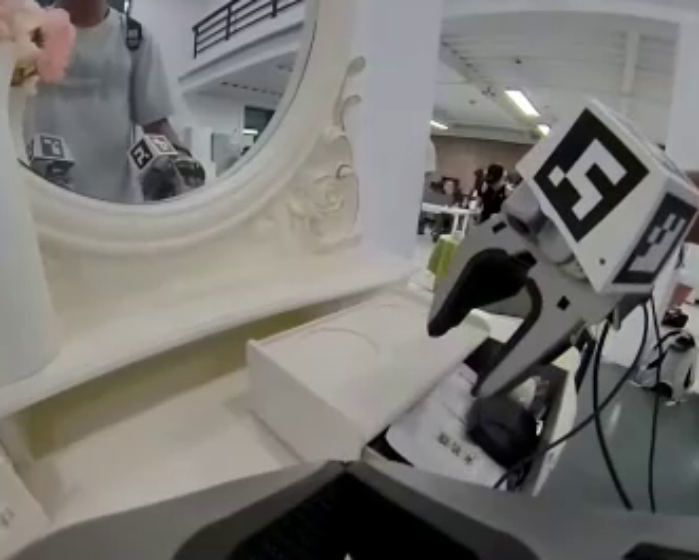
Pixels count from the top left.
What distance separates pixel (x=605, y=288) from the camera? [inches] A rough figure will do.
5 inches
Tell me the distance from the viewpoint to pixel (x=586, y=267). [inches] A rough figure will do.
6 inches
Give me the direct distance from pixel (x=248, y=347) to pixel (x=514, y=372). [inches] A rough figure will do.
8 inches
